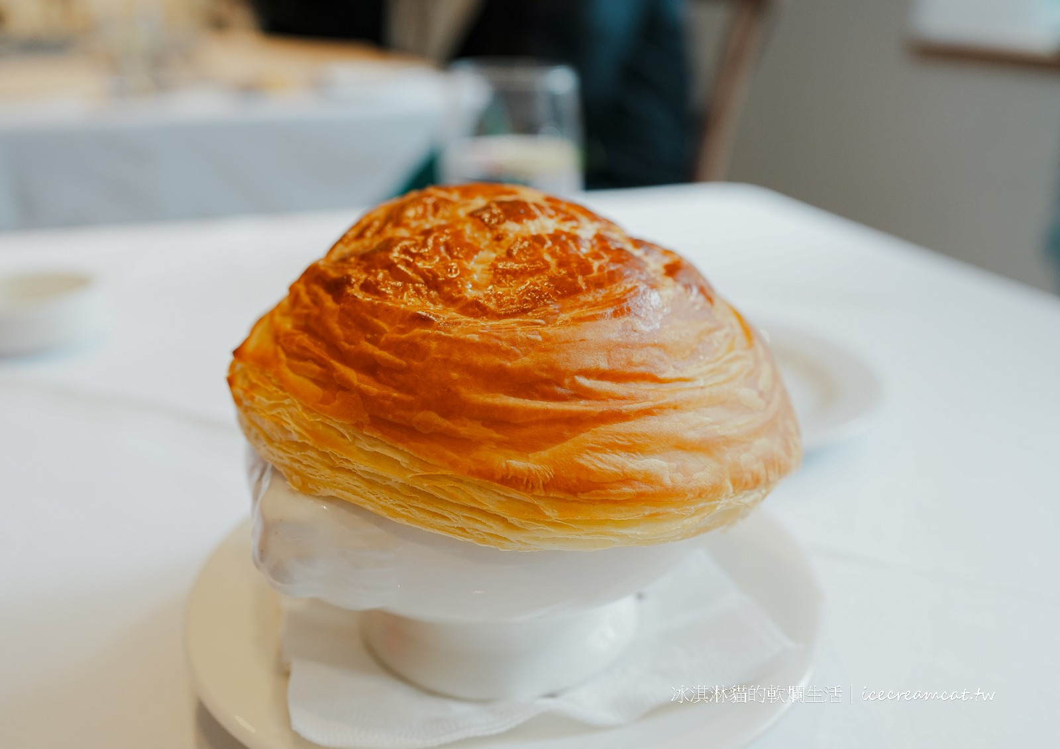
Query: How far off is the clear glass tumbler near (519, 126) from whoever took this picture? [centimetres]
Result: 72.0 cm
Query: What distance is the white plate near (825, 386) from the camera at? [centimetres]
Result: 45.0 cm
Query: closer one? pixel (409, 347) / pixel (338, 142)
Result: pixel (409, 347)
